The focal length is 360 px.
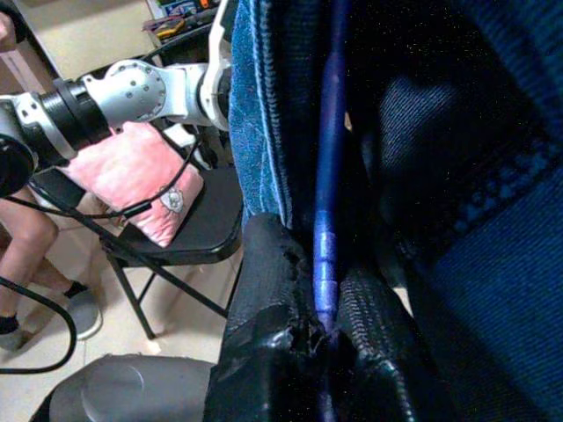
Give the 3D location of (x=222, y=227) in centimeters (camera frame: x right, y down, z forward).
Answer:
(-14.8, 5.2, 89.1)

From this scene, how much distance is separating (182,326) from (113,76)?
0.93m

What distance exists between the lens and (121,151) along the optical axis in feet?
2.76

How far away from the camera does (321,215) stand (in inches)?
2.87

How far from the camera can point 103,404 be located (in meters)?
0.30

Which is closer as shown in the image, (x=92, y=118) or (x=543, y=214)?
(x=543, y=214)

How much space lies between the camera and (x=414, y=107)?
86 millimetres

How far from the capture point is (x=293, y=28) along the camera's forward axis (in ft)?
0.20

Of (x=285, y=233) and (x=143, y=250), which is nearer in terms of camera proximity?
(x=285, y=233)

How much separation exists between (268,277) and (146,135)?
35.30 inches

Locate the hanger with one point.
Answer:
(325,228)

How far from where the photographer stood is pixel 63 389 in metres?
0.33

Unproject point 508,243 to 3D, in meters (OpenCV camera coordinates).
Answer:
(0.049, 0.008, 0.075)

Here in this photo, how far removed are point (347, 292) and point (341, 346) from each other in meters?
0.01

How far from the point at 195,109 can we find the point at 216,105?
2.9 cm

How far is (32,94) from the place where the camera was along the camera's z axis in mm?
306

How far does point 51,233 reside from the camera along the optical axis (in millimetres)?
1035
